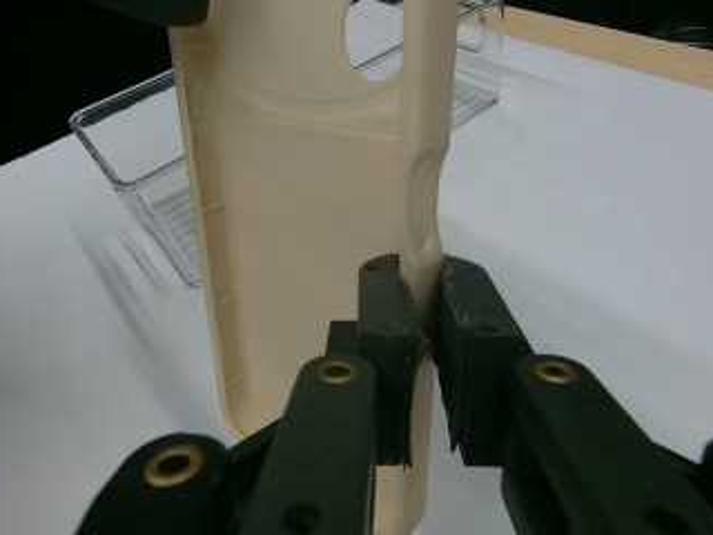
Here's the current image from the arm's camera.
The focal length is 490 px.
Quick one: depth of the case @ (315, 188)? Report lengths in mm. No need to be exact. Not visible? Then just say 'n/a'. 101 millimetres
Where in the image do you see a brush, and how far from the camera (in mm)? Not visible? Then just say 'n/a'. n/a
